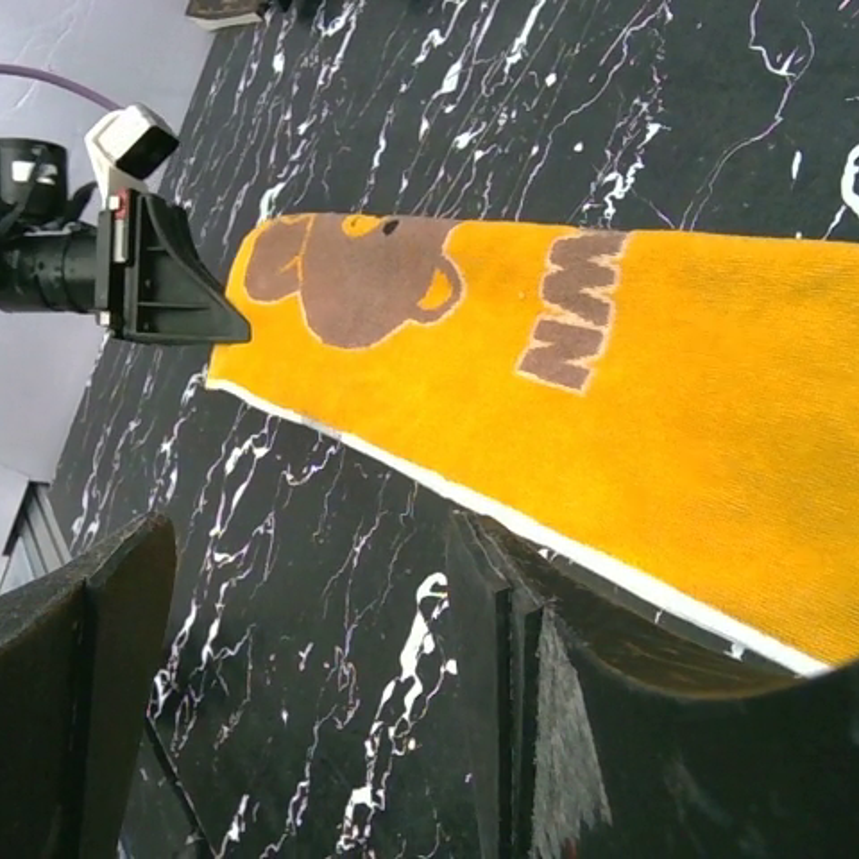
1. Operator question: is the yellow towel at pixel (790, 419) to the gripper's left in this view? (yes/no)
No.
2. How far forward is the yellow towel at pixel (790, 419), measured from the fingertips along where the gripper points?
0.074 meters.
